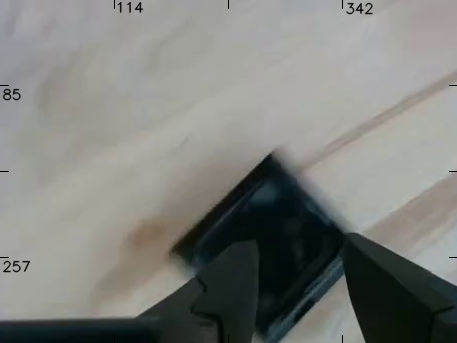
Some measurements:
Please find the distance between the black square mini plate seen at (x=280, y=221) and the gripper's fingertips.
2.9 cm
